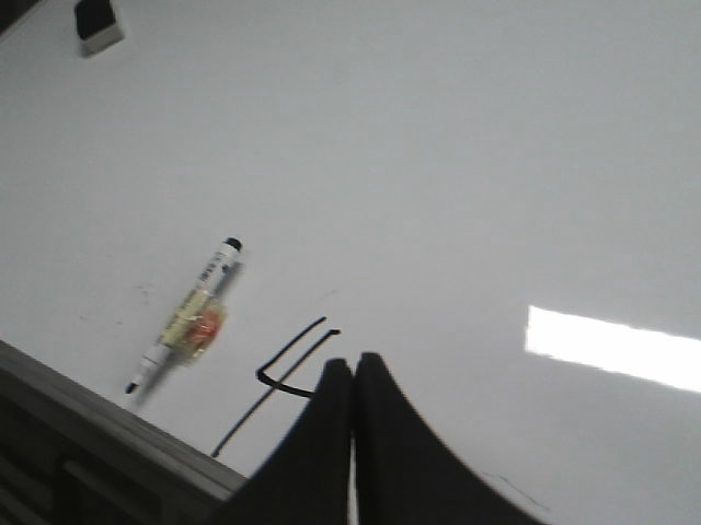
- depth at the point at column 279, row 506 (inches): 2.5
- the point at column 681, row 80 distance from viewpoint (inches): 15.8
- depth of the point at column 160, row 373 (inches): 15.4
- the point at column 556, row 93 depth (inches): 17.0
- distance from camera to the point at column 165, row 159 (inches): 21.3
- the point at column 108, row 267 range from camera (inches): 18.6
